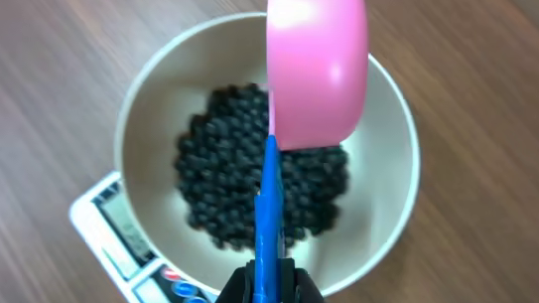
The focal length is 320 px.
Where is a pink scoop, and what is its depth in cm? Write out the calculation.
Position in the image: (317, 16)
Edge pixels: (267, 69), (366, 69)
Size in pixels = 366 - 267 = 99 px
Physical size: about 3.2 cm
Distance = focal length * physical size / size in pixels = 320 * 3.2 / 99 = 10.3 cm
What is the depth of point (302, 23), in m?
0.10
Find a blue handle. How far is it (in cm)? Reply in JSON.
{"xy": [270, 200], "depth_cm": 8.8}
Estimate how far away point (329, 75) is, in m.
0.10
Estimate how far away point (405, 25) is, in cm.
33.0
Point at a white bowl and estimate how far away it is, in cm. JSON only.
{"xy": [212, 58], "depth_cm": 21.1}
